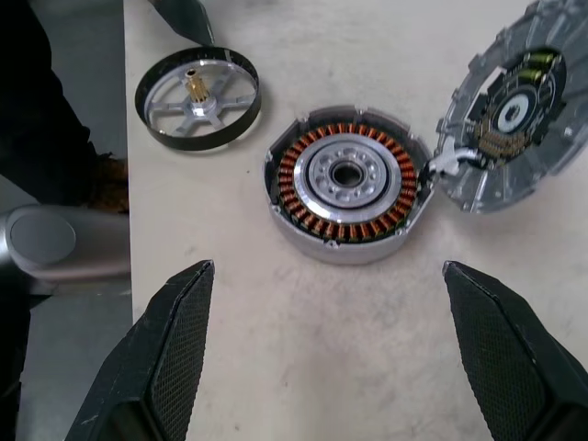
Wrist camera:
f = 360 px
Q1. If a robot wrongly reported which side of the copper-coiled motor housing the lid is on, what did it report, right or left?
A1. Left.

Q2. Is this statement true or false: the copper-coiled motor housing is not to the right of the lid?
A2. True.

